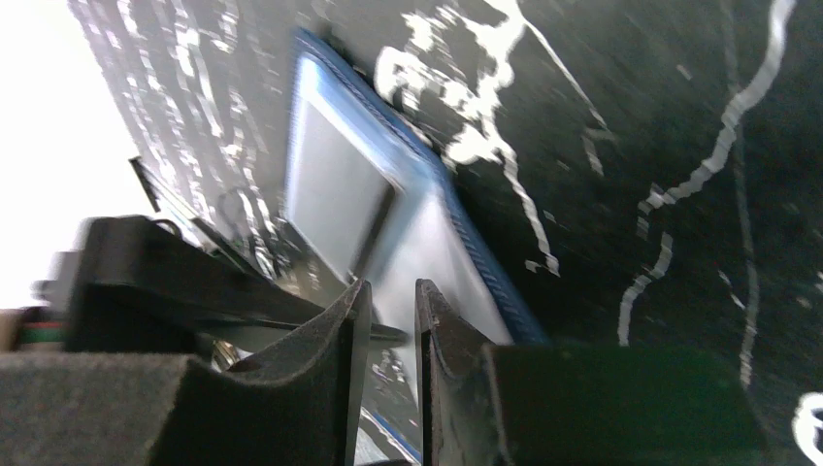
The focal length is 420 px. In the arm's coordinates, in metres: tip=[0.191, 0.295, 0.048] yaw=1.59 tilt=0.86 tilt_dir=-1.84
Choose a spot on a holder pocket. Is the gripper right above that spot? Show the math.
Holder pocket: pixel (426, 222)
Going straight down, the gripper lands at: (440, 255)
Error right in the picture: about -0.010 m
Error up in the picture: about 0.009 m
Picture right, in the arm's axes = (cos(yaw), sin(yaw)) = (cos(1.59), sin(1.59)) = (-0.019, 1.000)
Picture up, in the arm's axes = (-sin(yaw), cos(yaw)) = (-1.000, -0.019)
Move = error right * picture right + error up * picture up = -0.010 * (-0.019, 1.000) + 0.009 * (-1.000, -0.019) = (-0.009, -0.010) m
Goal = tip + move = (0.191, 0.295) + (-0.009, -0.010) = (0.182, 0.285) m
Length of the move = sqrt((-0.009)^2 + (-0.010)^2) = 0.013 m
Lined up (within 0.02 m)? 0.013 < 0.02, so yes
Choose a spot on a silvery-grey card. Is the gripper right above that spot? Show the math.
Silvery-grey card: pixel (335, 194)
Going straight down, the gripper lands at: (440, 255)
Error right in the picture: about -0.070 m
Error up in the picture: about -0.005 m, after correcting for the viewing angle (in raw pixels, the point is above the landing spot)
Picture right, in the arm's axes = (cos(yaw), sin(yaw)) = (cos(1.59), sin(1.59)) = (-0.019, 1.000)
Picture up, in the arm's axes = (-sin(yaw), cos(yaw)) = (-1.000, -0.019)
Move = error right * picture right + error up * picture up = -0.070 * (-0.019, 1.000) + (-0.005) * (-1.000, -0.019) = (0.006, -0.070) m
Goal = tip + move = (0.191, 0.295) + (0.006, -0.070) = (0.197, 0.225) m
Length of the move = sqrt(0.006^2 + (-0.070)^2) = 0.070 m
Lined up (within 0.02 m)? 0.070 >= 0.02, so no
